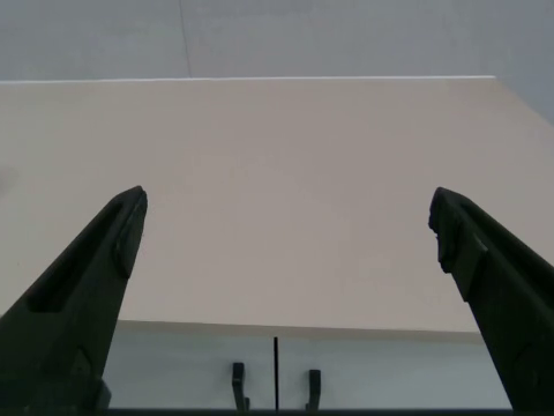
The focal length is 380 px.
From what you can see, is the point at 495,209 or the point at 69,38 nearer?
the point at 495,209

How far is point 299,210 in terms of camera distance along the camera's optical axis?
0.417 metres

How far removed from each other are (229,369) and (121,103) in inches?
17.40

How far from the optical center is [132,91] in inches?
24.59

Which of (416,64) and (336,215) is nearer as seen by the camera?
(336,215)

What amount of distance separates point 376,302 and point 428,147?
0.858 ft

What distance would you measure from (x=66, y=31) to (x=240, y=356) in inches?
28.13

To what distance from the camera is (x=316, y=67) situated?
0.760 m

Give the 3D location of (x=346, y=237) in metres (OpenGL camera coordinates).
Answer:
(0.071, -0.030, -0.388)

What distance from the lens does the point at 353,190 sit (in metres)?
0.440

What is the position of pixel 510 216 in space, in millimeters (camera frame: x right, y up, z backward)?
(250, -9, -410)

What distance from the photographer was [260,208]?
419 millimetres

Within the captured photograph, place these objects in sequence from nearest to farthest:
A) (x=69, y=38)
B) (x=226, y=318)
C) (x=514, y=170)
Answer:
1. (x=226, y=318)
2. (x=514, y=170)
3. (x=69, y=38)

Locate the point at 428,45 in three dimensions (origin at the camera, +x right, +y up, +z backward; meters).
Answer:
(0.297, 0.318, -0.745)

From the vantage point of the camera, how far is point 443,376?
36.6 centimetres

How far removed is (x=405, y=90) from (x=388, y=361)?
1.445 ft

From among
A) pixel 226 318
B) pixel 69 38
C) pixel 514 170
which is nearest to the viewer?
pixel 226 318

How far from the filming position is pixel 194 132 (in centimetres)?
53.1

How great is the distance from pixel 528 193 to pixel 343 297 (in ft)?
0.875

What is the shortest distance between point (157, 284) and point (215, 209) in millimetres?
108

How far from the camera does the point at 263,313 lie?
32.7cm

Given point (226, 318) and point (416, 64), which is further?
point (416, 64)

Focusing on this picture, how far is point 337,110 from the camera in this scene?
0.576 meters
